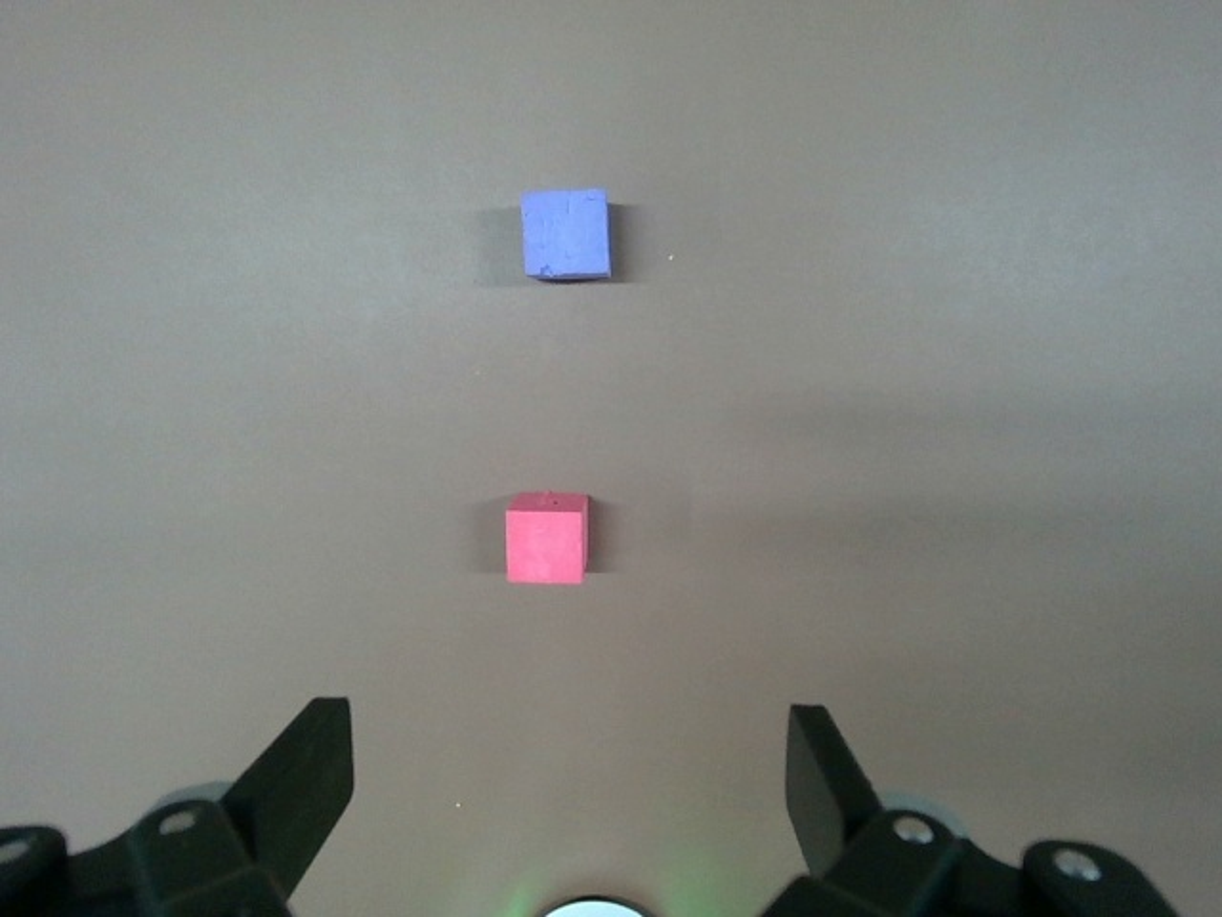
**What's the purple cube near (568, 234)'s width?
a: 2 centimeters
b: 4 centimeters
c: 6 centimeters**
c

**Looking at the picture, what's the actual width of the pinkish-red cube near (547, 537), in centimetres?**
7 centimeters

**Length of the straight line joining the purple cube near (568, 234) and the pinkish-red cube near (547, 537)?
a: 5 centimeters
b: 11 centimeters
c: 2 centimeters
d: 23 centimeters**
d

